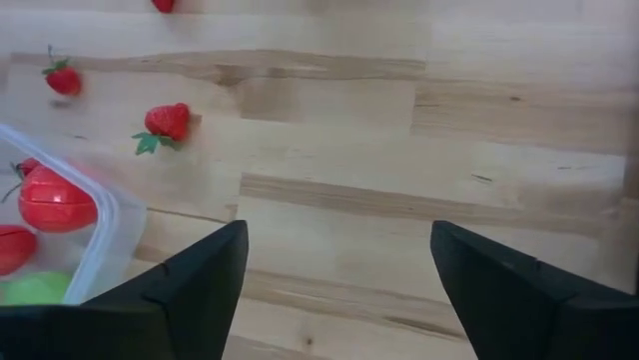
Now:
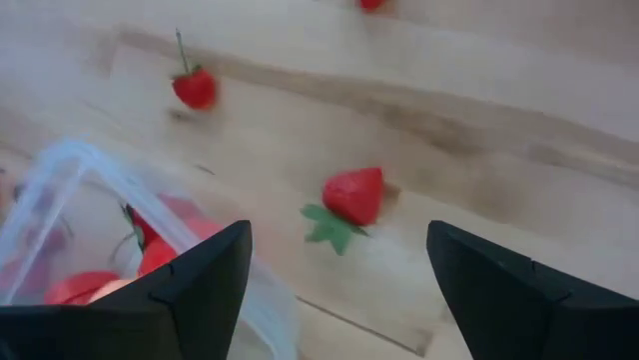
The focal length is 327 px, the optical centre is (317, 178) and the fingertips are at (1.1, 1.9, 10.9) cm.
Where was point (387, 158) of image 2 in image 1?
[191, 98]
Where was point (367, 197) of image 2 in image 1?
[175, 120]
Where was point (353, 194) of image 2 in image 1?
[164, 119]
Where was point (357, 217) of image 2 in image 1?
[169, 134]
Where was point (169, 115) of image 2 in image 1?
[52, 105]
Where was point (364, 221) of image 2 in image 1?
[175, 136]
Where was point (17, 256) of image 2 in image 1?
out of view
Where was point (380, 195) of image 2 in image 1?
[187, 121]
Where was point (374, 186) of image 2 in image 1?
[178, 112]
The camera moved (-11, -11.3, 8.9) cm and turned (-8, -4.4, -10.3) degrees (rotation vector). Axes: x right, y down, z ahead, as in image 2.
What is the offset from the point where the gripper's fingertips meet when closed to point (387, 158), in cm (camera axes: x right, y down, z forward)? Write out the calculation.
Match in image 1: (191, 98)
Lens distortion: small
With the camera's turn undone = (191, 98) rotated by (8, 4.4, 10.3) degrees = (234, 30)
Disparity in x = 234 − 387 = -153 px
Pixels from centre = 234 − 317 = -83 px
Depth = (focal length × move right − pixels from centre × move ahead) ÷ disparity = (327 × (-11) − (-83) × 8.9) ÷ (-153) = (-3597 − (-738.7)) ÷ (-153) = -2858.3 ÷ (-153) = 18.7 cm
Right of the camera = (x − centre x) × depth ÷ focal length = (387 − 317) × 18.7 ÷ 327 = 4.0 cm
Down from the camera = (y − centre y) × depth ÷ focal length = (158 − 178) × 18.7 ÷ 327 = -1.1 cm
Offset = (right, down, depth) − fingertips = (4.0, -1.1, 18.7) − (1.1, 1.9, 10.9) = (2.9, -3.0, 7.8) cm
Between the fingers? no
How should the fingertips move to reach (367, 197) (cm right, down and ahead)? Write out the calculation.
Match in image 1: (175, 120)
Lens distortion: small
With the camera's turn undone = (175, 120) rotated by (8, 4.4, 10.3) degrees = (216, 51)
Disparity in x = 216 − 367 = -151 px
Pixels from centre = 216 − 317 = -101 px
Depth = (focal length × move right − pixels from centre × move ahead) ÷ disparity = (327 × (-11) − (-101) × 8.9) ÷ (-151) = (-3597 − (-898.9)) ÷ (-151) = -2698.1 ÷ (-151) = 17.9 cm
Right of the camera = (x − centre x) × depth ÷ focal length = (367 − 317) × 17.9 ÷ 327 = 2.7 cm
Down from the camera = (y − centre y) × depth ÷ focal length = (197 − 178) × 17.9 ÷ 327 = 1.0 cm
Offset = (right, down, depth) − fingertips = (2.7, 1.0, 17.9) − (1.1, 1.9, 10.9) = (1.6, -0.9, 7.0) cm
Between the fingers? no
